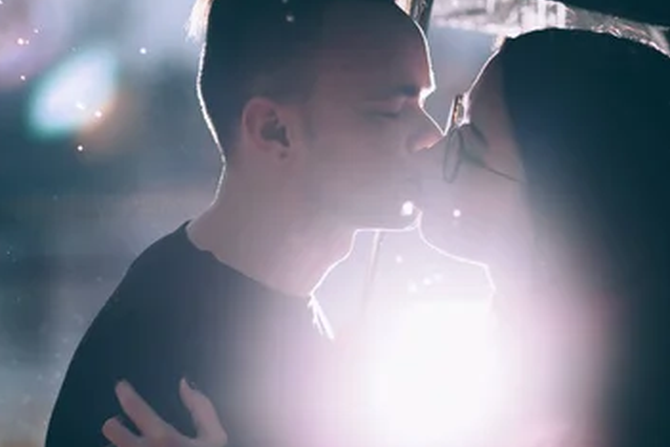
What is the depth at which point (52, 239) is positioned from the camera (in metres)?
44.9

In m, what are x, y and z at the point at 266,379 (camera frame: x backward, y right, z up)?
(-2.62, -0.16, -0.35)

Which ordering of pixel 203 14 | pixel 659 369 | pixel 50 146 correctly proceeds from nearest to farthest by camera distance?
pixel 659 369 < pixel 203 14 < pixel 50 146

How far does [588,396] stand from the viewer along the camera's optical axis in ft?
8.29

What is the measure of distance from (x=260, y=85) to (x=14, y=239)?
4469cm

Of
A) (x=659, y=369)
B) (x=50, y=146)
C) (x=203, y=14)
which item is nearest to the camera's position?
(x=659, y=369)

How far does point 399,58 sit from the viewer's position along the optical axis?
9.70 ft

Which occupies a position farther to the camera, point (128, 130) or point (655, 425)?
point (128, 130)

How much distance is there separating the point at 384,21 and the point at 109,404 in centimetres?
118

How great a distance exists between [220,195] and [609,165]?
3.01ft

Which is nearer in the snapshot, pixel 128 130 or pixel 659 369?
pixel 659 369

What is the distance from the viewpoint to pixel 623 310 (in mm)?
2551

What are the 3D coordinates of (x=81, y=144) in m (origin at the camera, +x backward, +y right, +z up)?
(-58.04, -12.81, 4.01)

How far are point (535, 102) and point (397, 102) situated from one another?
40 cm

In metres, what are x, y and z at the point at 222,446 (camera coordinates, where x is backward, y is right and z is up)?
(-2.47, -0.24, -0.48)

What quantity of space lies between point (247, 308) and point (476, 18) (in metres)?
1.79

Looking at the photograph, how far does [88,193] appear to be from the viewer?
55354mm

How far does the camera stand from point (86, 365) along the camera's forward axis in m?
2.56

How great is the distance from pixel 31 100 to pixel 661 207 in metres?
53.8

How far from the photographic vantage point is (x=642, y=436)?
8.27ft

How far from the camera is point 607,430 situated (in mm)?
2510

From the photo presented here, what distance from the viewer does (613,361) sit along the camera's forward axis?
2530mm

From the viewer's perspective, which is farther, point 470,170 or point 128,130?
point 128,130
